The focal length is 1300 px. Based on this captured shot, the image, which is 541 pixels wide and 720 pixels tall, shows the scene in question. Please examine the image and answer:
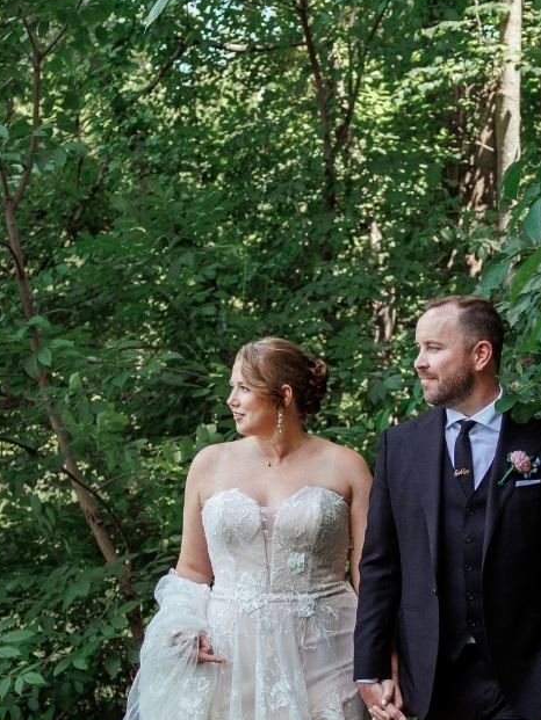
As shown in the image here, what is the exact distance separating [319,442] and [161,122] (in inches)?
181

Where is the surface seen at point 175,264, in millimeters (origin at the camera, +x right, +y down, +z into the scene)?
(-468, -471, 6539)

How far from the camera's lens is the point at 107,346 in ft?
19.4

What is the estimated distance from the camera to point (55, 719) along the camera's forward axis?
6785 millimetres

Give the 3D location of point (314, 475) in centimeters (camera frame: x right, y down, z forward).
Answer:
(15, 40, 445)

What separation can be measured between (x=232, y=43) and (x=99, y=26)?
2.81 metres

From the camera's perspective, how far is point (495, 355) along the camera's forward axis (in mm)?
3806

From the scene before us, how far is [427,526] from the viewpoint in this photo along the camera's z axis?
373 centimetres

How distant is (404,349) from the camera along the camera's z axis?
7.80 metres

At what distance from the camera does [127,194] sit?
7053mm

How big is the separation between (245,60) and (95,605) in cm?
465

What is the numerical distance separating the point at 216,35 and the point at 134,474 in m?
3.99

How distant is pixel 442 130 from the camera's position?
11802 mm

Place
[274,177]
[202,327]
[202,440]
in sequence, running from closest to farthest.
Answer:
[202,440], [202,327], [274,177]

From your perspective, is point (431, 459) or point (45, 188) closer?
point (431, 459)

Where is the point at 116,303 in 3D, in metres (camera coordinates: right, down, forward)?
(-0.83, -0.31, 7.15)

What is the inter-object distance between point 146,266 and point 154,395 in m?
0.73

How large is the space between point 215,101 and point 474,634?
6508 millimetres

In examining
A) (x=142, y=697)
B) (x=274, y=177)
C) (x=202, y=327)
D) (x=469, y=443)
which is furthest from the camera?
(x=274, y=177)

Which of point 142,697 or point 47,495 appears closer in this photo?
point 142,697

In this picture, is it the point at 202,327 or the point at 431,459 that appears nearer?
the point at 431,459

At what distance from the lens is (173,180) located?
7.67 meters

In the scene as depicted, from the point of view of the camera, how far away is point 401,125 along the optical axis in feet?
35.2
